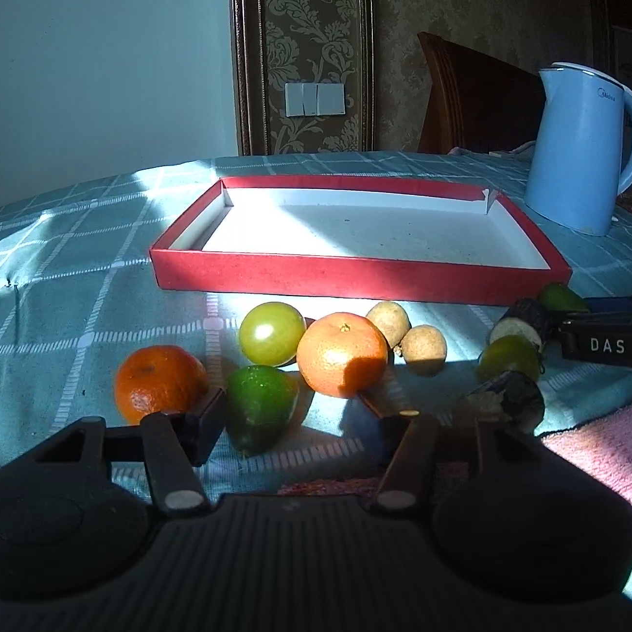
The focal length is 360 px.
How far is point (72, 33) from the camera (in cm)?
53.7
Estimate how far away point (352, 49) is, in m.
0.80
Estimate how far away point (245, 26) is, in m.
0.65
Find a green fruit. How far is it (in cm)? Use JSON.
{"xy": [261, 394], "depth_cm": 14.8}
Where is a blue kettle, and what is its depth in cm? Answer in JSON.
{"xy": [577, 178], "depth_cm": 34.6}
